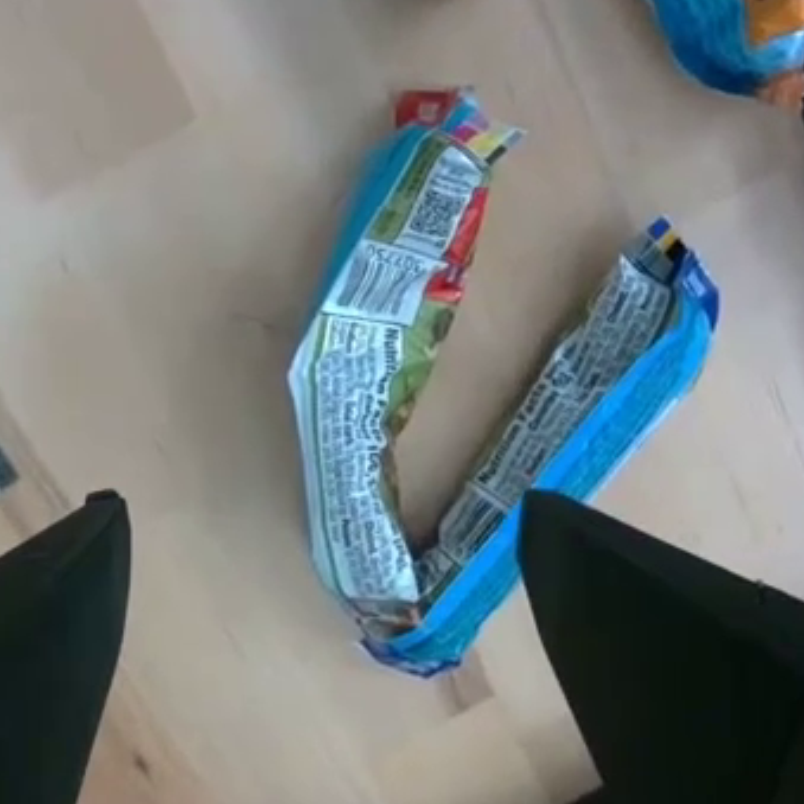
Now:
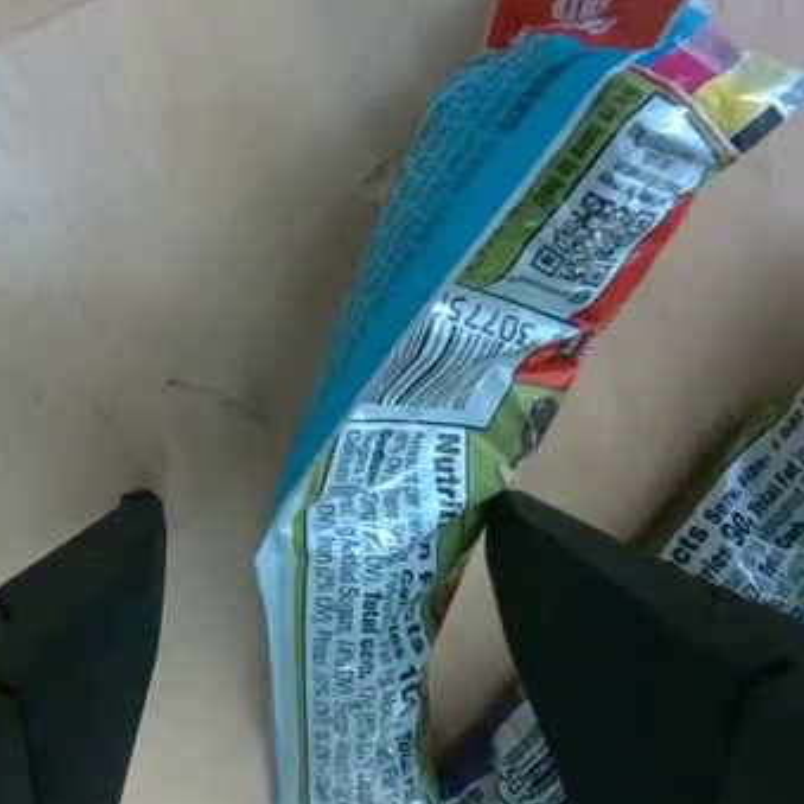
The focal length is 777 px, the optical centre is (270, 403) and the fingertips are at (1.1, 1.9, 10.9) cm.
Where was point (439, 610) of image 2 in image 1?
[395, 427]
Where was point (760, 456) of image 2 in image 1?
[574, 340]
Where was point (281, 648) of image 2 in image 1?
[304, 430]
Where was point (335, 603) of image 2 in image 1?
[331, 408]
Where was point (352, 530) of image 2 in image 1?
[338, 373]
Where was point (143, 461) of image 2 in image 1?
[225, 358]
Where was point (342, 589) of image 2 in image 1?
[334, 400]
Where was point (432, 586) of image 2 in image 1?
[387, 410]
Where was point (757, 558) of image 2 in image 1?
[574, 395]
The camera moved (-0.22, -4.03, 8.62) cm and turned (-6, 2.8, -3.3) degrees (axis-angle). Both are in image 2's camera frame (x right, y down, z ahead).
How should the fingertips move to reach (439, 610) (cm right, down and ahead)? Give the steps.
In image 1: (395, 427)
Lens distortion: small
Without the rotation = (395, 427) rotated by (6, -2.8, 3.3) degrees = (357, 352)
Disparity in y = 352 - 610 = -258 px
Pixels from centre = 352 - 403 = -51 px
Depth = (focal length * move down - pixels from centre * move ahead) / disparity = (777 * (-4.03) - (-51) * 8.62) / (-258) = (-3131.31 - (-439.62)) / (-258) = -2691.69 / (-258) = 10.4 cm
Right of the camera = (x - centre x) * depth / focal length = (439 - 270) * 10.4 / 777 = 2.3 cm
Down from the camera = (y - centre y) * depth / focal length = (610 - 403) * 10.4 / 777 = 2.8 cm
From the fingertips = (right, down, depth) - fingertips = (2.3, 2.8, 10.4) - (1.1, 1.9, 10.9) = (1.2, 0.9, -0.5) cm
If I closed now, would that point be between the fingertips? yes
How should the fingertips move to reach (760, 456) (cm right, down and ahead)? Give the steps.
In image 1: (574, 340)
Lens distortion: small
Without the rotation = (574, 340) rotated by (6, -2.8, 3.3) degrees = (540, 276)
Disparity in x = 540 - 760 = -220 px
Pixels from centre = 540 - 270 = 270 px
Depth = (focal length * move right - pixels from centre * move ahead) / disparity = (777 * (-0.22) - 270 * 8.62) / (-220) = (-170.94 - 2327.4) / (-220) = -2498.34 / (-220) = 11.4 cm
Right of the camera = (x - centre x) * depth / focal length = (760 - 270) * 11.4 / 777 = 7.2 cm
Down from the camera = (y - centre y) * depth / focal length = (456 - 403) * 11.4 / 777 = 0.8 cm
From the fingertips = (right, down, depth) - fingertips = (7.2, 0.8, 11.4) - (1.1, 1.9, 10.9) = (6.1, -1.1, 0.5) cm
If I closed now, would that point be between the fingertips? no
